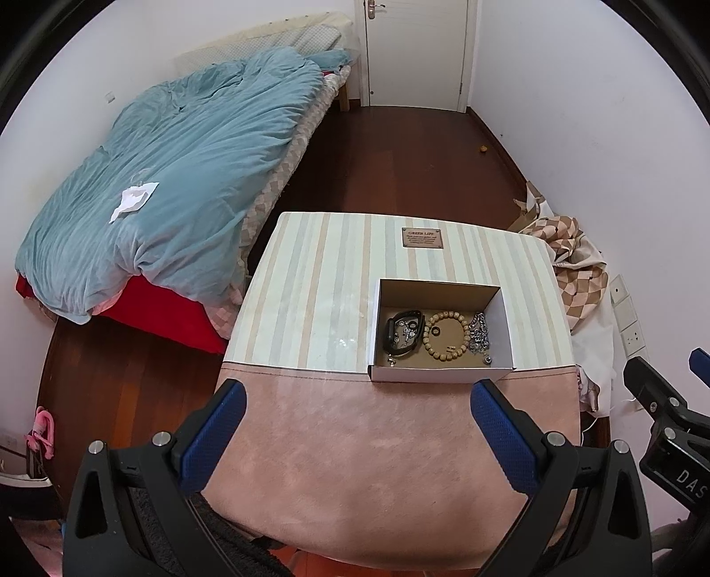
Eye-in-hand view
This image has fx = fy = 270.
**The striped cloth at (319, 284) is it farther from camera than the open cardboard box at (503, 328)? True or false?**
True.

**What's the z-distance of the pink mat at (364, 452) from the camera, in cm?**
30.8

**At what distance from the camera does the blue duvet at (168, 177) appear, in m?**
0.393

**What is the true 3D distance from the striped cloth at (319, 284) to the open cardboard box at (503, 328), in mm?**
288

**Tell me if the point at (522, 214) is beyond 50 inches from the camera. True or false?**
False.

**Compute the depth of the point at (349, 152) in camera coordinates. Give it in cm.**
148.3

